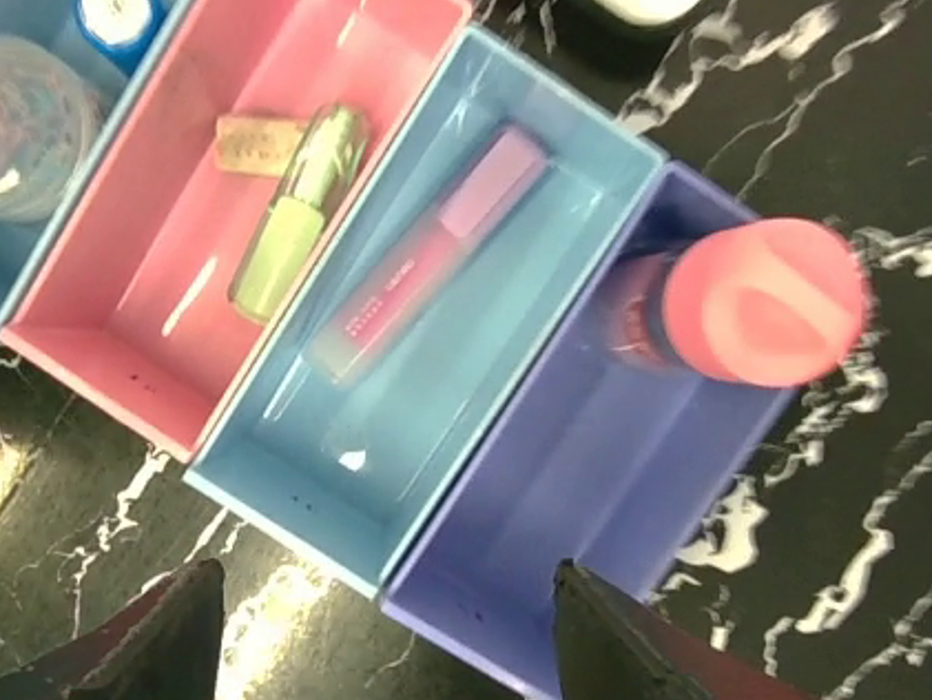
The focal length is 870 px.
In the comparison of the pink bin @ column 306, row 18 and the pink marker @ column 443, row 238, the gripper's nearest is the pink marker.
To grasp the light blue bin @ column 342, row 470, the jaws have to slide left.
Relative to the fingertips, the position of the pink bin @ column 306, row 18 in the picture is higher.
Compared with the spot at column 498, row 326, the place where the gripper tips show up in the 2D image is lower.
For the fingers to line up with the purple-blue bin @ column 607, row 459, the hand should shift 3 in right.
